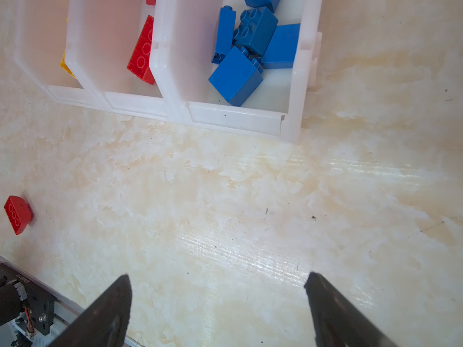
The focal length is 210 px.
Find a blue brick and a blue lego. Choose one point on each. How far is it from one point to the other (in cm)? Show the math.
Blue brick: pixel (277, 58), depth ≈ 19.8 cm
Blue lego: pixel (236, 79), depth ≈ 19.9 cm
Offset across the image ≈ 4.3 cm
Depth offset = 19.9 - 19.8 = 0.1 cm
Total distance = sqrt(offset across the image^2 + depth offset^2) = sqrt(4.3^2 + 0.1^2) = 4.3 cm
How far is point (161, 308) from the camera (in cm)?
28.7
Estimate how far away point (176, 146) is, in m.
0.270
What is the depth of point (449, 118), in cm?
16.5
